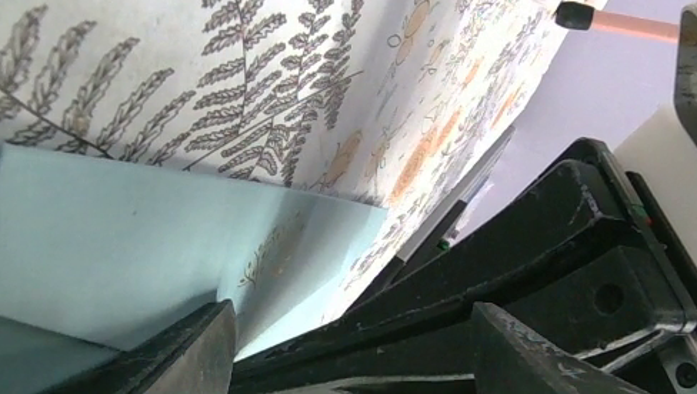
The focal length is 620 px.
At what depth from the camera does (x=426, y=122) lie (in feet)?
0.86

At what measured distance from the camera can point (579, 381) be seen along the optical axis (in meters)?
0.09

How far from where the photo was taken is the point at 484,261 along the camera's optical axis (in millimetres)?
166

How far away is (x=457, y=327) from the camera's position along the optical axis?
161 millimetres

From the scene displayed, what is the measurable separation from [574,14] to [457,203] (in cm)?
21.9

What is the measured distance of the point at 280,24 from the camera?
0.346 feet

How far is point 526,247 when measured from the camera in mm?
161

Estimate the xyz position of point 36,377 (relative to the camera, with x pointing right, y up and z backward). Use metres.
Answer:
(-0.048, -0.028, -0.092)

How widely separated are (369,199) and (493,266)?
0.09 m

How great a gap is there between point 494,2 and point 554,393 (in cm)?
20.2

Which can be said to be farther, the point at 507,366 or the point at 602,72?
the point at 602,72

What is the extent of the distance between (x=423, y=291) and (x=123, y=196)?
0.10 m

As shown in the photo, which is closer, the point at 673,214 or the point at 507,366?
the point at 507,366

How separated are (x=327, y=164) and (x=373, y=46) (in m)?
0.04

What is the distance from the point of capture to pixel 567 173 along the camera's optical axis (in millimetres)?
160

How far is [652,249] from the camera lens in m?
0.15

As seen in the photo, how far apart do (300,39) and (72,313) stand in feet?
0.20

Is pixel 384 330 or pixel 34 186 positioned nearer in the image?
pixel 34 186

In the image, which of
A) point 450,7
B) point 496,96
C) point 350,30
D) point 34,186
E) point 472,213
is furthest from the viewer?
point 472,213

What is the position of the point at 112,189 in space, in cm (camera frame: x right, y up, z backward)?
(-3.2, 0.1, -8.4)

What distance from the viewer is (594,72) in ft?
2.42

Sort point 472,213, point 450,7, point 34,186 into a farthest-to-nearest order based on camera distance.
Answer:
1. point 472,213
2. point 450,7
3. point 34,186

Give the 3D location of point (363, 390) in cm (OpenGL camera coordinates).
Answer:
(0.4, -5.6, -17.4)
